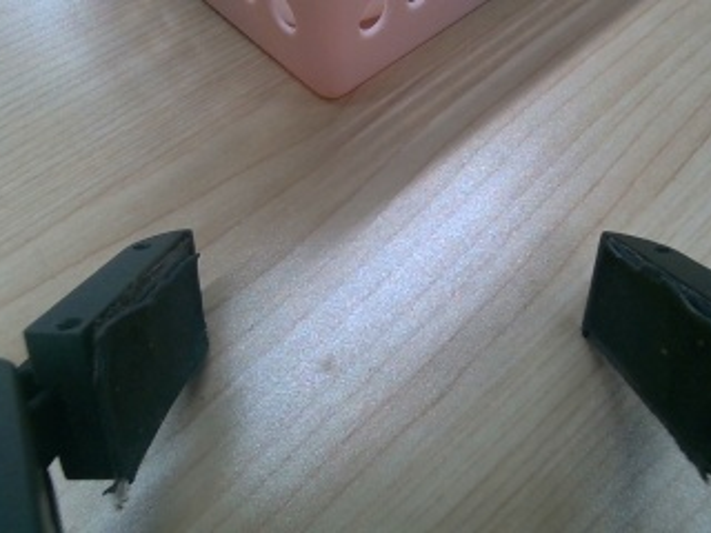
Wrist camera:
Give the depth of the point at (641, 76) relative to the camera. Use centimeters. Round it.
14 cm

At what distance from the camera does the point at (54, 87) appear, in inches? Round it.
6 in

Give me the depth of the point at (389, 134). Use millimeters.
130 mm

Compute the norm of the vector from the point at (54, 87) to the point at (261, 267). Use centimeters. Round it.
9 cm

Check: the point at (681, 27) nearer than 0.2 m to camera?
yes

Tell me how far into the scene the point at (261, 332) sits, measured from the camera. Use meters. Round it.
0.11 m

